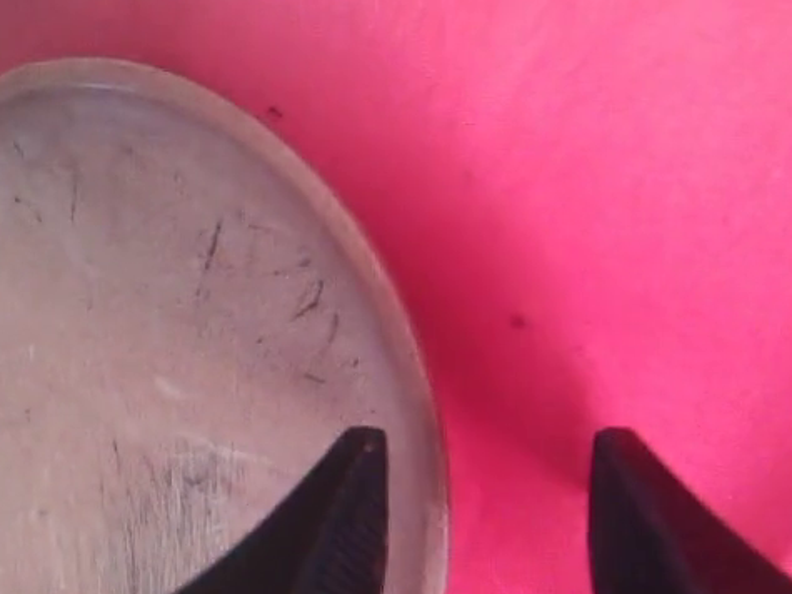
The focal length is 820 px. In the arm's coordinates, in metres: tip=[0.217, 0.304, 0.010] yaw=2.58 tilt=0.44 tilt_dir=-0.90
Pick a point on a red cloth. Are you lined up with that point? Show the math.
Red cloth: at (706, 142)
Where the gripper would land: (536, 443)
Gap right in the picture ≈ 0.022 m
Gap up in the picture ≈ 0.051 m
Picture right, in the arm's axes = (cos(yaw), sin(yaw)) = (cos(2.58), sin(2.58)) = (-0.846, 0.533)
Picture up, in the arm's axes = (-sin(yaw), cos(yaw)) = (-0.533, -0.846)
Move = gap right × picture right + gap up × picture up = 0.022 × (-0.846, 0.533) + 0.051 × (-0.533, -0.846) = (-0.046, -0.031) m
Goal = tip + move = (0.217, 0.304) + (-0.046, -0.031) = (0.171, 0.273) m
Length of the move = √((-0.046)² + (-0.031)²) = 0.055 m
Lined up (within 0.02 m)? 0.055 ≥ 0.02, so no
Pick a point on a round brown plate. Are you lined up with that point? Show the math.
Round brown plate: at (140, 376)
Where the gripper would land: (536, 443)
Gap right in the picture ≈ -0.080 m
Gap up in the picture ≈ 0.001 m
Picture right, in the arm's axes = (cos(yaw), sin(yaw)) = (cos(2.58), sin(2.58)) = (-0.846, 0.533)
Picture up, in the arm's axes = (-sin(yaw), cos(yaw)) = (-0.533, -0.846)
Move = gap right × picture right + gap up × picture up = -0.080 × (-0.846, 0.533) + 0.001 × (-0.533, -0.846) = (0.067, -0.043) m
Goal = tip + move = (0.217, 0.304) + (0.067, -0.043) = (0.284, 0.261) m
Length of the move = √(0.067² + (-0.043)²) = 0.080 m
Lined up (within 0.02 m)? 0.080 ≥ 0.02, so no
